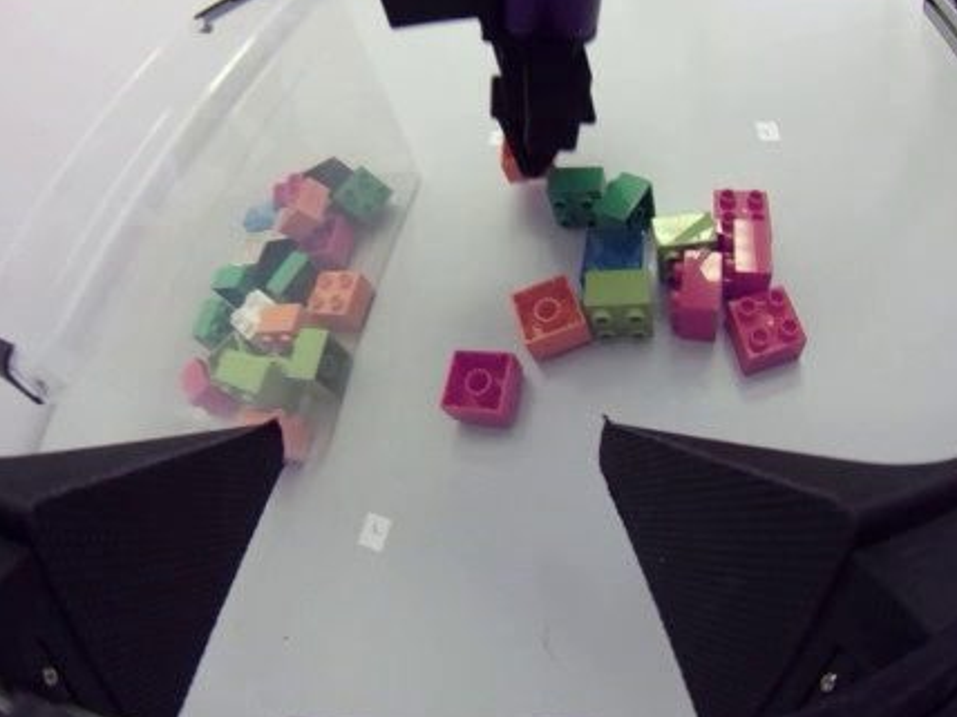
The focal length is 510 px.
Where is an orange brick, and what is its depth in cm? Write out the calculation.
Position in the image: (338, 304)
Edges: (331, 327), (350, 271)
Span in the image = sqrt((350 - 331)^2 + (327 - 271)^2) = 59 px
Real span ≈ 3.4 cm
Distance = focal length * real span / span in the image = 510 * 3.4 / 59 = 29.4 cm
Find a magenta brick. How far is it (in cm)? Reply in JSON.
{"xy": [765, 331], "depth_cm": 19.2}
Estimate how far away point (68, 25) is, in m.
0.426
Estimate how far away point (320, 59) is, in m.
0.248
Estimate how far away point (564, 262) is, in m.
0.282
